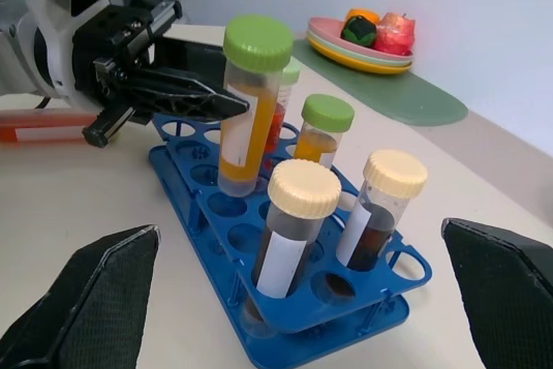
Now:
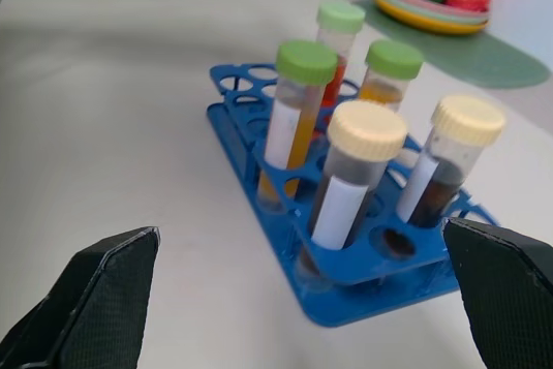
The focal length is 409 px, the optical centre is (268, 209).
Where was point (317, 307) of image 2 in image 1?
[263, 353]
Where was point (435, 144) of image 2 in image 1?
[369, 192]
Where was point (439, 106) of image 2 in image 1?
[370, 161]
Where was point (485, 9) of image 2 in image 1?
[409, 53]
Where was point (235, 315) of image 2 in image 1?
[182, 368]
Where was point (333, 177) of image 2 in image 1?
[274, 232]
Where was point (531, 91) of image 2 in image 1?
[452, 128]
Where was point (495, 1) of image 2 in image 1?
[417, 45]
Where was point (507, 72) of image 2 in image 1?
[430, 111]
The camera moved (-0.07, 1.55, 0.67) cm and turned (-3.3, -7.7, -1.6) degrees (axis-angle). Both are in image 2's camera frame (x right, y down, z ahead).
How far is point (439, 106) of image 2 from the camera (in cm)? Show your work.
In image 1: (370, 161)
Lens distortion: small
Corrected for the turn = (370, 161) rotated by (3.3, 7.7, 1.6) degrees = (434, 138)
Parallax in y = 138 - 106 = 32 px
Pixels from centre = 138 - 209 = -71 px
Depth = (focal length * move down - pixels from centre * move ahead) / parallax = (409 * 1.55 - (-71) * 0.67) / 32 = (633.95 - (-47.57)) / 32 = 681.52 / 32 = 21.3 cm
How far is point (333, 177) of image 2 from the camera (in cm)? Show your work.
In image 1: (274, 232)
Lens distortion: small
Corrected for the turn = (274, 232) rotated by (3.3, 7.7, 1.6) degrees = (329, 209)
Parallax in y = 209 - 177 = 32 px
Pixels from centre = 209 - 209 = 0 px
Depth = (focal length * move down - pixels from centre * move ahead) / parallax = (409 * 1.55 - 0 * 0.67) / 32 = (633.95 - 0) / 32 = 633.95 / 32 = 19.8 cm
